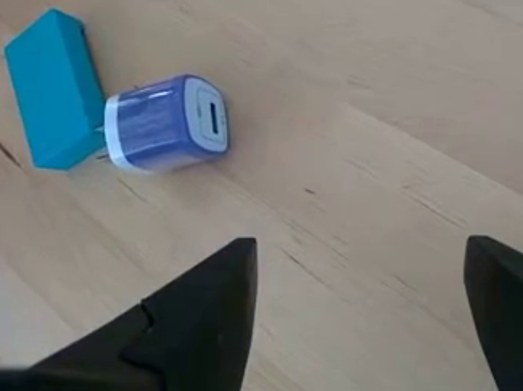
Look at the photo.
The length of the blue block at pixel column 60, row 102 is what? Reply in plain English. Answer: It's 6.7 cm long.
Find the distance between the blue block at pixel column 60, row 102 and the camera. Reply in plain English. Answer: About 22.1 cm from the camera.
